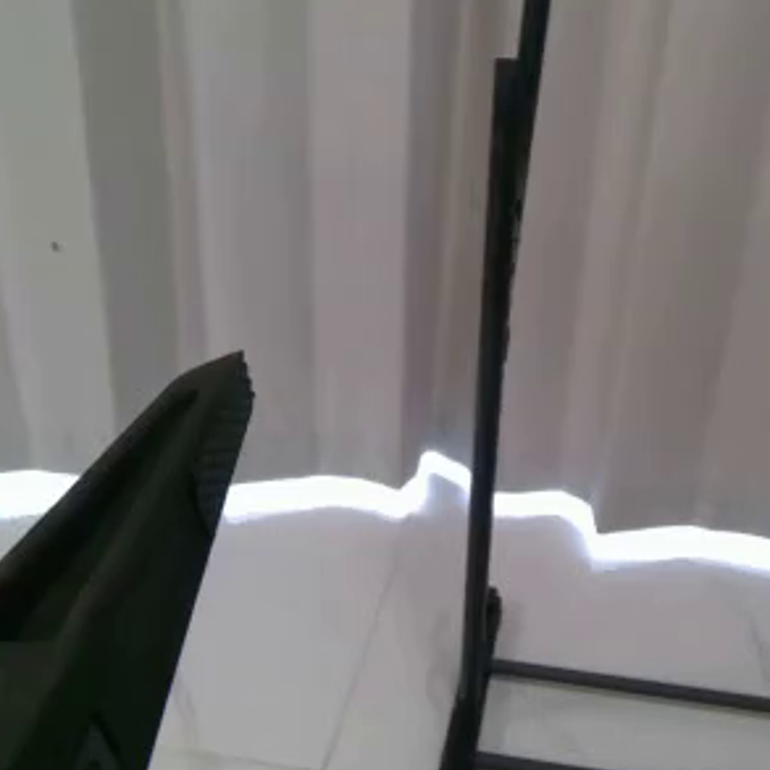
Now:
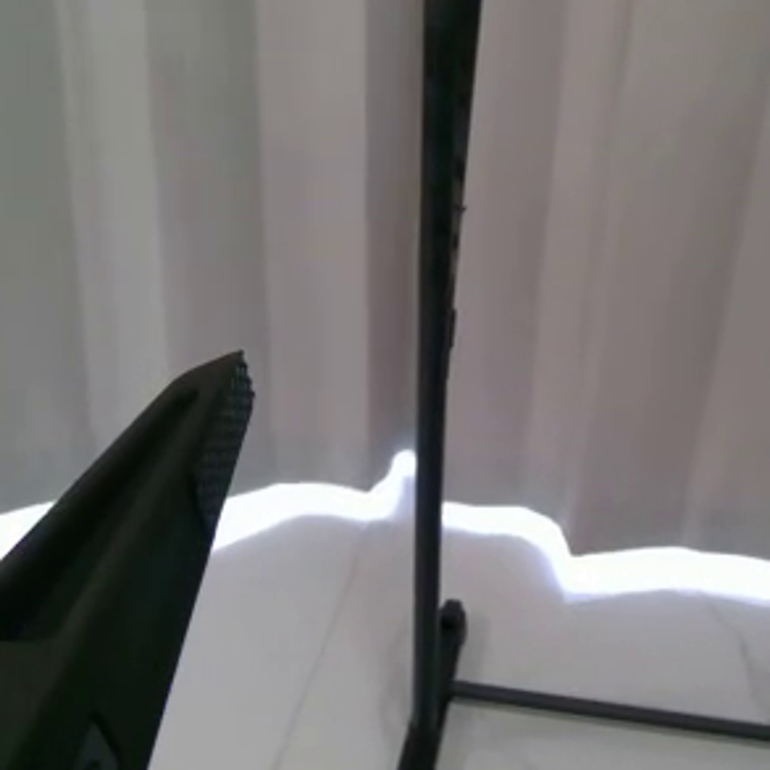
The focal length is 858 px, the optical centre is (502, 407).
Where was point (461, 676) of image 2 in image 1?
[499, 655]
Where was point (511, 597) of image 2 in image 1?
[546, 572]
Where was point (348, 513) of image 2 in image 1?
[381, 508]
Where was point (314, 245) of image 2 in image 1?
[360, 260]
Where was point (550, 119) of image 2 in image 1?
[580, 147]
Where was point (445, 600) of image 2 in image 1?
[489, 583]
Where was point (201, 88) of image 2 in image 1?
[260, 117]
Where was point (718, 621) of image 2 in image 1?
[731, 604]
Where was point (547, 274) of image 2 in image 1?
[576, 287]
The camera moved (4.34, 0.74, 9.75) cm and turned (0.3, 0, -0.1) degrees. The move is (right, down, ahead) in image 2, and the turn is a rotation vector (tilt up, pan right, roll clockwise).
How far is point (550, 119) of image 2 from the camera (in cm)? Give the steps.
Same point in image 1: (580, 147)
Lens distortion: small
Without the rotation = (580, 147) rotated by (-0.3, 0, 0.1) degrees = (580, 152)
Disparity in y = 152 - 119 = 33 px
Pixels from centre = 152 - 407 = -255 px
Depth = (focal length * move down - pixels from centre * move ahead) / disparity = (858 * 0.74 - (-255) * 9.75) / 33 = (634.92 - (-2486.25)) / 33 = 3121.17 / 33 = 94.6 cm
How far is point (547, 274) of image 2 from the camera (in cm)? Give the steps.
Same point in image 1: (576, 287)
Lens distortion: small
Without the rotation = (576, 287) rotated by (-0.3, 0, 0.1) degrees = (576, 292)
Disparity in x = 576 - 547 = 29 px
Pixels from centre = 576 - 502 = 74 px
Depth = (focal length * move right - pixels from centre * move ahead) / disparity = (858 * 4.34 - 74 * 9.75) / 29 = (3723.72 - 721.5) / 29 = 3002.22 / 29 = 103.5 cm
